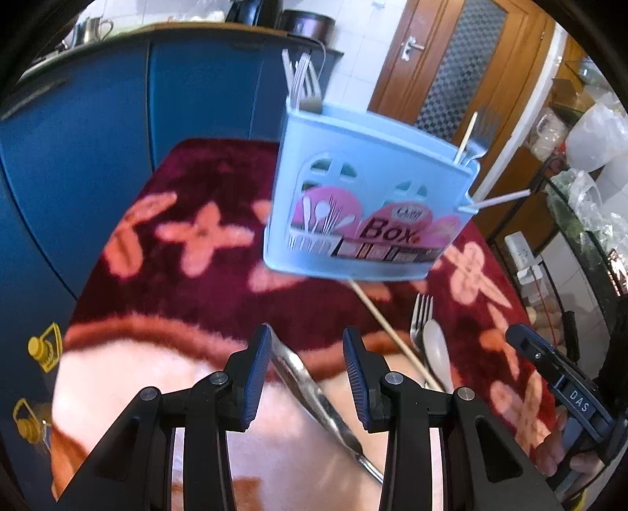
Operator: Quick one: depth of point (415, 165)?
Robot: 14.2 centimetres or so.
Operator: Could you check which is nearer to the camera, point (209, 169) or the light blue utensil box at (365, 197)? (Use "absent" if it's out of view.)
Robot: The light blue utensil box at (365, 197), I think.
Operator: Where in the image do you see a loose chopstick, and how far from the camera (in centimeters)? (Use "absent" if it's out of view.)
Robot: (393, 334), 19.3 centimetres
